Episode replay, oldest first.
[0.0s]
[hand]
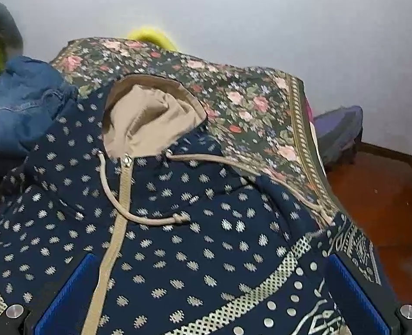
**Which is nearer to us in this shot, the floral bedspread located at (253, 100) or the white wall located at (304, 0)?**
The floral bedspread is closer to the camera.

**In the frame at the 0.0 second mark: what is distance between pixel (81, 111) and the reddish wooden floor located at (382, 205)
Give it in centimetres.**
150.9 centimeters or so.

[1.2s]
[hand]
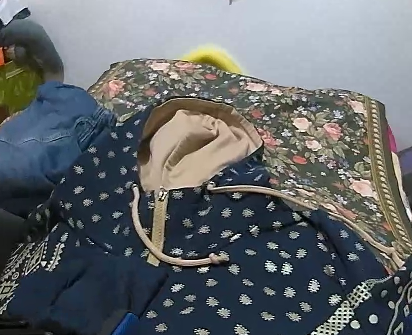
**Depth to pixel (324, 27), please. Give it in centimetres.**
Approximately 124.1 centimeters.

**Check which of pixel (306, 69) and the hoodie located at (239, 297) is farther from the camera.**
Pixel (306, 69), by depth.

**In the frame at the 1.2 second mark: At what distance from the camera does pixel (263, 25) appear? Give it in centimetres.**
131.1 centimeters, roughly.

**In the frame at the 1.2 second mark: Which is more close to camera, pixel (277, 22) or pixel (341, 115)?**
I'd say pixel (341, 115).

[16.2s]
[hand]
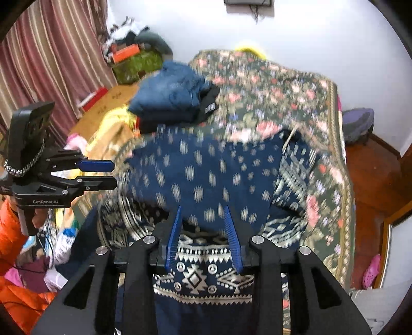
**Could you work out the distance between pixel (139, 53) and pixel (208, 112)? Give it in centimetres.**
Roughly 142.0 centimeters in a straight line.

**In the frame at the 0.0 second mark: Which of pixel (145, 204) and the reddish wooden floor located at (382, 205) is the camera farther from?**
The reddish wooden floor located at (382, 205) is farther.

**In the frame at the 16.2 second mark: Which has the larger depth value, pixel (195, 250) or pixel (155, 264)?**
Pixel (195, 250) is farther.

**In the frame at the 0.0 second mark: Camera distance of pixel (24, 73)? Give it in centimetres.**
It's about 38.8 centimeters away.

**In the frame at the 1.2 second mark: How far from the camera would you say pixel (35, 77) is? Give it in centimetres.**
Maybe 156.3 centimeters.

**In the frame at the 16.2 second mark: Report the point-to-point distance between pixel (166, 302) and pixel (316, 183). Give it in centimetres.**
Roughly 31.3 centimeters in a straight line.

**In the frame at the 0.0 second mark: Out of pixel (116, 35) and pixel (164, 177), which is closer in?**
Pretty sure it's pixel (164, 177).

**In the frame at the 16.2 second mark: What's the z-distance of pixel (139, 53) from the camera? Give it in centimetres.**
I'd estimate 119.5 centimeters.

